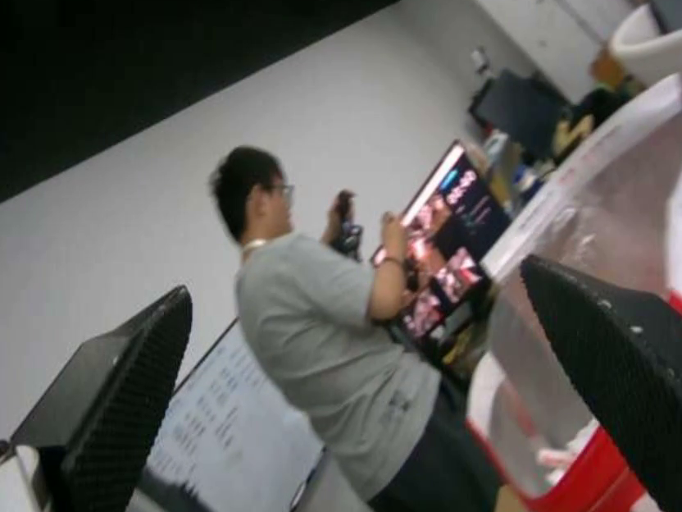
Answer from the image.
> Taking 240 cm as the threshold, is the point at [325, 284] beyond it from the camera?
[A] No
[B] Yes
[A] No
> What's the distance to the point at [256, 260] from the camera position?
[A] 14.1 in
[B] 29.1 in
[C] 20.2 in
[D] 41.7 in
[D] 41.7 in
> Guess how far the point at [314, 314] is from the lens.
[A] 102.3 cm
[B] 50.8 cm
[A] 102.3 cm
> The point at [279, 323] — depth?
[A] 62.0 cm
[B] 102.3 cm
[B] 102.3 cm
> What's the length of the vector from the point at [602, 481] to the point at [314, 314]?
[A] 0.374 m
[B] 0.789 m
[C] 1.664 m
[B] 0.789 m
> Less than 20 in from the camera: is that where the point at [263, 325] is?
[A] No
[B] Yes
[A] No
